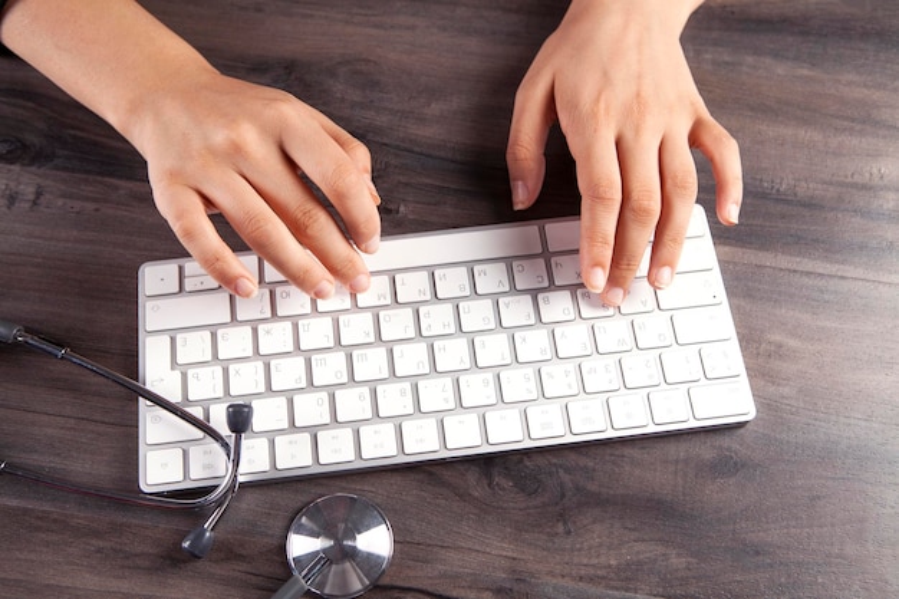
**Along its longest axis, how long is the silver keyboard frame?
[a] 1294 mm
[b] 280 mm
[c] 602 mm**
b

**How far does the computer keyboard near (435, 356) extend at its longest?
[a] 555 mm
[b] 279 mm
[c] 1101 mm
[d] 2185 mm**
b

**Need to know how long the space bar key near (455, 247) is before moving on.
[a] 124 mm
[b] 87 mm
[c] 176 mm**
b

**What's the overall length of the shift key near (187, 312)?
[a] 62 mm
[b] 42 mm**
b

